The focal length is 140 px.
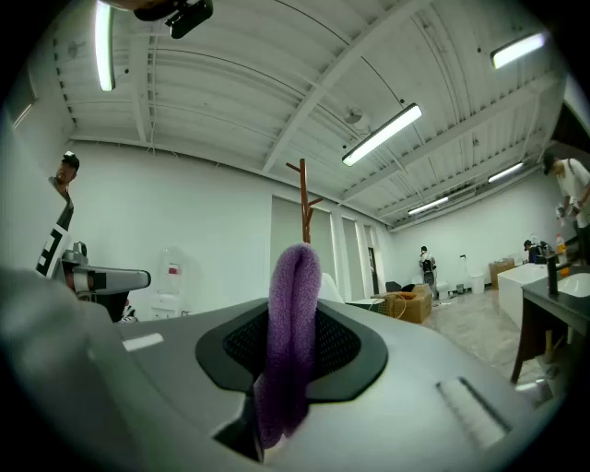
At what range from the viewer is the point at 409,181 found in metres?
2.36

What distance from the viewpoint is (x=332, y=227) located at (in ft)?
10.01

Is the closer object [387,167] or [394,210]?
[387,167]

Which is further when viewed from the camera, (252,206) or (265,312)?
(252,206)

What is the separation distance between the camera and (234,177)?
6.539ft

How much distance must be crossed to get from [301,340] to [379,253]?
13.917ft

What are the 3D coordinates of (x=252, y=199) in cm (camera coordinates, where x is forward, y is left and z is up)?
(205.3, 66.3, 49.4)

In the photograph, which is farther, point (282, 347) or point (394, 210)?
point (394, 210)

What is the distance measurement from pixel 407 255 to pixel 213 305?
16.320 feet

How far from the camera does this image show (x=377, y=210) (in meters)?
3.73

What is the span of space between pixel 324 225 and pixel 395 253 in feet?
9.73

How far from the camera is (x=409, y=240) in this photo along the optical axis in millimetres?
3618

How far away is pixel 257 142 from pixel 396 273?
5025mm

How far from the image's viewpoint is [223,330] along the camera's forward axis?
0.182 feet

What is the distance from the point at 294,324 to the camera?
7.6cm

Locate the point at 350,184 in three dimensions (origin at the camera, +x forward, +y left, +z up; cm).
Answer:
(271.1, -115.5, 98.1)

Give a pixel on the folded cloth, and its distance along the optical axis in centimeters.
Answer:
(289, 341), 7.3 centimeters

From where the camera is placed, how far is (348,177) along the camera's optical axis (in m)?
2.50
